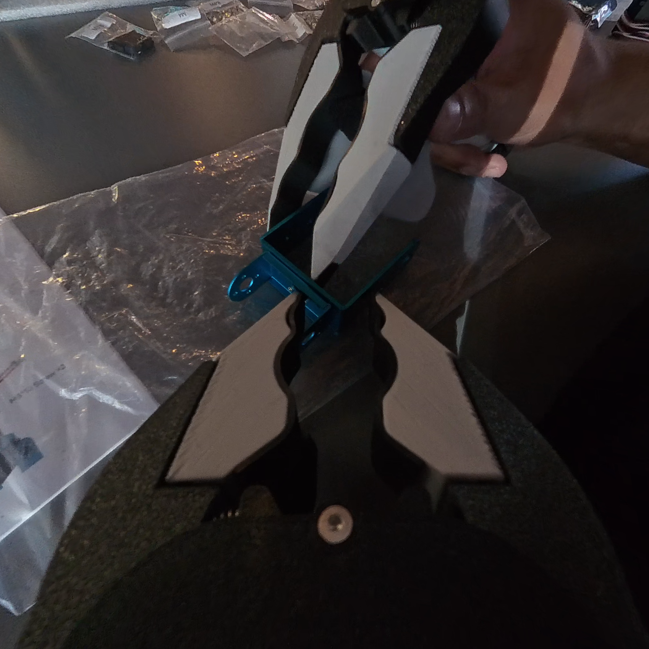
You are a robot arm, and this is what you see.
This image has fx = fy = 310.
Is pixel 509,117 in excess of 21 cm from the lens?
Nope
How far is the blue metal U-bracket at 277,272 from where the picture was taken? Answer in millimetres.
Approx. 157 mm
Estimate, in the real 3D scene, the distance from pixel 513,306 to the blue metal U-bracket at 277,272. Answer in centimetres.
Approx. 14 cm
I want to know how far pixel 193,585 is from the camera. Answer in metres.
Approx. 0.05 m
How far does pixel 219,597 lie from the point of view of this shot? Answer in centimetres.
Approx. 4 cm
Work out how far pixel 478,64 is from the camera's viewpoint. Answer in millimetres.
Approx. 103 mm
